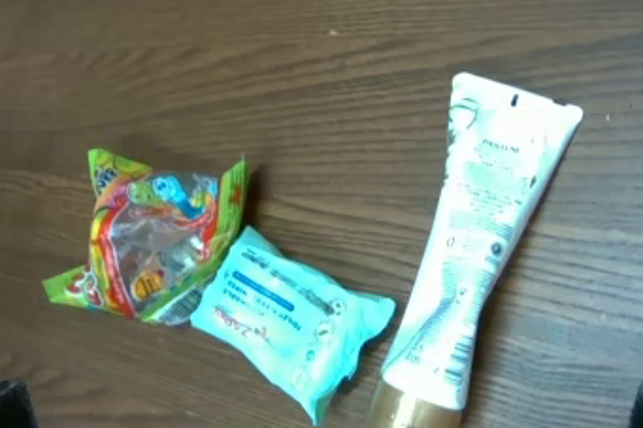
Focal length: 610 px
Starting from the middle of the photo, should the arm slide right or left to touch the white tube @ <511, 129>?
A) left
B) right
B)
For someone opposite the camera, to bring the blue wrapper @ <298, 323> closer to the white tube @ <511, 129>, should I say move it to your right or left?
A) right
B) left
B)
